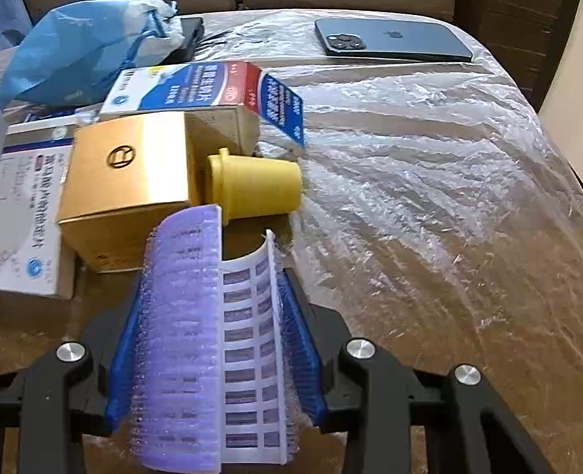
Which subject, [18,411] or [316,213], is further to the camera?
[316,213]

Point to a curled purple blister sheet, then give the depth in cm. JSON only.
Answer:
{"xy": [186, 330], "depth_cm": 9.9}

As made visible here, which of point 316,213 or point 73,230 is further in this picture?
point 316,213

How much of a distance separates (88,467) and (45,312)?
0.248 ft

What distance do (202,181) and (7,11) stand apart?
1.551 meters

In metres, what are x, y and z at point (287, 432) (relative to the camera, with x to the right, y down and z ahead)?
(0.001, 0.051, 0.088)

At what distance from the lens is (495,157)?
0.207m

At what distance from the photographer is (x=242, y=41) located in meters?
0.279

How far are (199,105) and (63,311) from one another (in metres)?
0.115

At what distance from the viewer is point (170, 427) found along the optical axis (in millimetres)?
83

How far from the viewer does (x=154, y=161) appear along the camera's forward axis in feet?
0.445

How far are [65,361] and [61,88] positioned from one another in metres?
0.205

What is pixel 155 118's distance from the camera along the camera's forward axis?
0.491 feet

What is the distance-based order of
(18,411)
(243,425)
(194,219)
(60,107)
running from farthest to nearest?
(60,107), (194,219), (243,425), (18,411)

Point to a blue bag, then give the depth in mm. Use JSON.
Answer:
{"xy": [78, 53], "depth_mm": 187}

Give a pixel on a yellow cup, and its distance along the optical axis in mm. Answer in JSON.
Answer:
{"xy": [255, 183], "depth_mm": 158}

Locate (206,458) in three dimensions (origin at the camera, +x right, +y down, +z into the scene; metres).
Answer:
(-0.018, 0.055, 0.078)

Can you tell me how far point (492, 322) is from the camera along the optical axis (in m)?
0.149

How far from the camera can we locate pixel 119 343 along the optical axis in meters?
0.081

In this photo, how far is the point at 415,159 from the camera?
20.2cm
